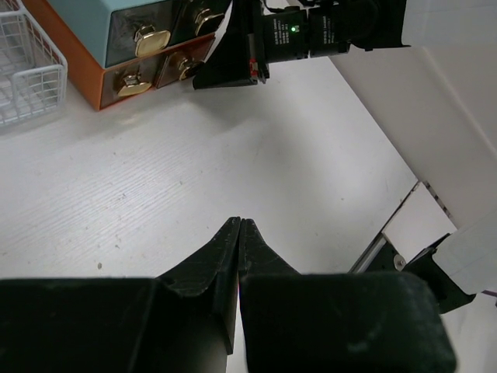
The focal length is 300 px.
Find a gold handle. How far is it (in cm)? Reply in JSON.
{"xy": [151, 40], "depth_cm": 28.1}
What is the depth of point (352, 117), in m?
0.593
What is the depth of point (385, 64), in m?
0.570
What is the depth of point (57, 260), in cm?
28.4
